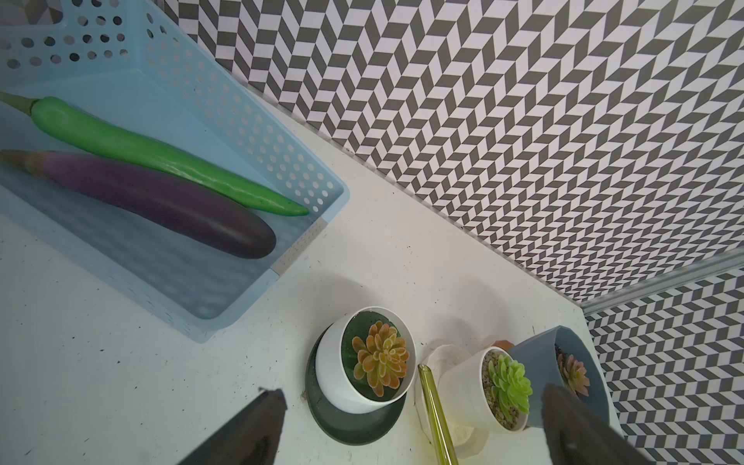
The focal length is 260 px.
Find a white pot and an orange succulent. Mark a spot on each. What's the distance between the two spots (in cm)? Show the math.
White pot: pixel (337, 388), depth ≈ 25.5 cm
Orange succulent: pixel (383, 354), depth ≈ 26.3 cm
Offset in the image plane ≈ 5.4 cm
Depth offset = 26.3 - 25.5 = 0.8 cm
Distance = √(offset in the image plane² + depth offset²) = √(5.4² + 0.8²) = 5.5 cm
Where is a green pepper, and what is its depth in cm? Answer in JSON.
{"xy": [107, 141], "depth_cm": 25.2}
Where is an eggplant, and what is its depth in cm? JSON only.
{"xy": [174, 202], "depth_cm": 24.8}
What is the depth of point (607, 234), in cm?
64.7
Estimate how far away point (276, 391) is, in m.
0.089
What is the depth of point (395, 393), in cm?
27.0
